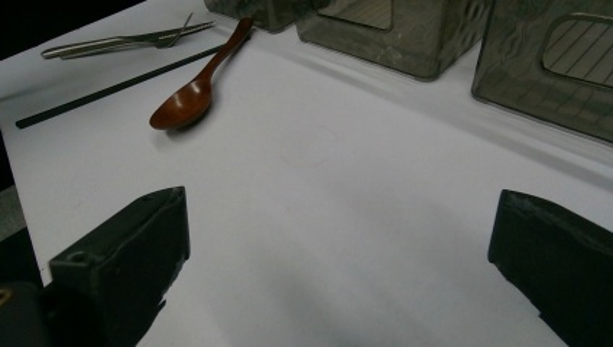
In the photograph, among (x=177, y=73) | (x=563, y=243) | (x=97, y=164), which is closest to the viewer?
(x=563, y=243)

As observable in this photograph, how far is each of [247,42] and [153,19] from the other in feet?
0.628

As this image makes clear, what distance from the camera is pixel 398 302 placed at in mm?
137

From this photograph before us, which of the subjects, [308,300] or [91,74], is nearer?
[308,300]

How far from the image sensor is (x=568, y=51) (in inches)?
6.95

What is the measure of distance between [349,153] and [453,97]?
8.3cm

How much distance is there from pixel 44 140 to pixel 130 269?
30.5cm

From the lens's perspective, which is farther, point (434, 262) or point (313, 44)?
point (313, 44)

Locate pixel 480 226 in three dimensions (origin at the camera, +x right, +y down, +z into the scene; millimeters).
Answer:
(84, 25, 151)

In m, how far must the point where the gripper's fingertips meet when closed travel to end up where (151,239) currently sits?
0.062

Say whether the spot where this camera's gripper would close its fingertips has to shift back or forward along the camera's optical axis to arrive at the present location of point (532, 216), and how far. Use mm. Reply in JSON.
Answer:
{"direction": "back", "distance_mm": 41}

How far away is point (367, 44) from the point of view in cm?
24.8

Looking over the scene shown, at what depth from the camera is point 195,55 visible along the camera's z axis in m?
0.330

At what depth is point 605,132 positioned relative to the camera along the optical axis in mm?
164

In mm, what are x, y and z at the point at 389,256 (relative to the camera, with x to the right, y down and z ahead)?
(40, 40, 151)

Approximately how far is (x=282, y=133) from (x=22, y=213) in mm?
204

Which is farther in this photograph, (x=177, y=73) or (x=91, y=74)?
(x=91, y=74)

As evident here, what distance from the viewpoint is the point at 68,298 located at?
5.4cm

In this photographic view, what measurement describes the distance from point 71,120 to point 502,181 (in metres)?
0.357

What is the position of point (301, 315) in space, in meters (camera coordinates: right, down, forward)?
(-0.002, 0.064, 0.142)

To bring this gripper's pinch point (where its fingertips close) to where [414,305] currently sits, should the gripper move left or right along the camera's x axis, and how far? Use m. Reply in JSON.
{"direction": "right", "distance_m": 0.038}

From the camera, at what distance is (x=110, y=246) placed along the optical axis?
59mm

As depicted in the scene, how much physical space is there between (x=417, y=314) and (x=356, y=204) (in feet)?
0.204

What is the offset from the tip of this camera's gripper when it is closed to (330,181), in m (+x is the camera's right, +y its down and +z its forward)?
(0.006, -0.002, 0.075)

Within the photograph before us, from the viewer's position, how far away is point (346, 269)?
15.1cm

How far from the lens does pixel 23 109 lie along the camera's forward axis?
0.334 meters

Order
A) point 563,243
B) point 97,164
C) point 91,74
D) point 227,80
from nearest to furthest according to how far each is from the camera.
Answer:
1. point 563,243
2. point 97,164
3. point 227,80
4. point 91,74
